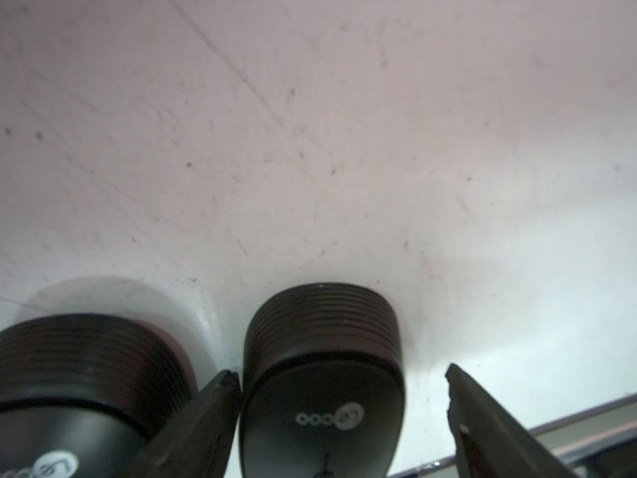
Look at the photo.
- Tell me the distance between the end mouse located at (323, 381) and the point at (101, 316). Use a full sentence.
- As the crow flies, the end mouse located at (323, 381) to the point at (101, 316) is 0.079 meters.
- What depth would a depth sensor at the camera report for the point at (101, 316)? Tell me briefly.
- The depth at the point at (101, 316) is 0.099 meters.
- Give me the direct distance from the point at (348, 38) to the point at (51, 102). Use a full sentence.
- From the point at (348, 38) to the point at (51, 102) it is 0.094 meters.
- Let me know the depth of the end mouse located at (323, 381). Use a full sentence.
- From where the picture was taken, the end mouse located at (323, 381) is about 0.086 meters away.
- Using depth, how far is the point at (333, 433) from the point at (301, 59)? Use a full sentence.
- The point at (333, 433) and the point at (301, 59) are 0.119 meters apart.
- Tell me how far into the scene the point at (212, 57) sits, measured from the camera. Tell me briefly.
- The point at (212, 57) sits 0.088 meters from the camera.
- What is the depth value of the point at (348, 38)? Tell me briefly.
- The point at (348, 38) sits 0.089 meters from the camera.
